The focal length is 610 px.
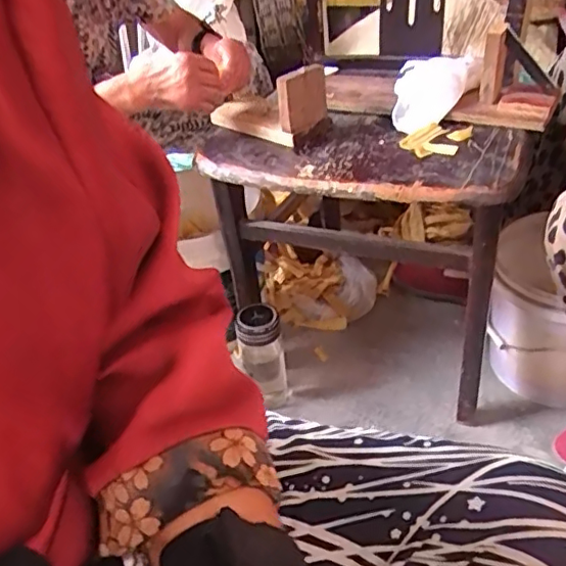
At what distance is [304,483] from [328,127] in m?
0.578

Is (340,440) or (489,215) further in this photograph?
(489,215)

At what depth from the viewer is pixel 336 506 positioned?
32.7cm

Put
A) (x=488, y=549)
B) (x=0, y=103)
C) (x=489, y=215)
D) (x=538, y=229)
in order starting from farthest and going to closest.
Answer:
(x=538, y=229)
(x=489, y=215)
(x=488, y=549)
(x=0, y=103)

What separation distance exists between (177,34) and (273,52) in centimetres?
66.5

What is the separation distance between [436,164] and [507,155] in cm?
8.6

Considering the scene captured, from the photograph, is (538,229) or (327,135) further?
(538,229)

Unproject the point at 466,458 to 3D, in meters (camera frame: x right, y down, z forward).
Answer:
(0.100, 0.096, 0.331)

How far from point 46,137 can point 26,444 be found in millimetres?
112

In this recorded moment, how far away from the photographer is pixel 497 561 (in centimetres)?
28.8

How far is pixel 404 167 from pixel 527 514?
1.611 feet

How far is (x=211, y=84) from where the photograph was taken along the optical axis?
2.596 feet

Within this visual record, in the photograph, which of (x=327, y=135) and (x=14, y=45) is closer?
(x=14, y=45)

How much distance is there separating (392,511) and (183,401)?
132 mm

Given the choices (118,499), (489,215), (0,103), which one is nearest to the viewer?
(0,103)

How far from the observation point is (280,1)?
1.610 metres

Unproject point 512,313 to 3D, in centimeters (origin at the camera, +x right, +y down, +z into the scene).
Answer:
(33.7, 4.4, 89.2)

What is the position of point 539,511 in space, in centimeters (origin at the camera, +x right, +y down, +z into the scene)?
(12.4, 11.1, 29.4)

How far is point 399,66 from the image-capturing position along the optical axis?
931 millimetres

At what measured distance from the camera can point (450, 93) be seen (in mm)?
794

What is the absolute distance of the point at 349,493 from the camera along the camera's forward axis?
328 mm

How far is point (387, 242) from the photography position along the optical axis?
0.799m

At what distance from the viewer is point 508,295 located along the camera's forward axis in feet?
2.877
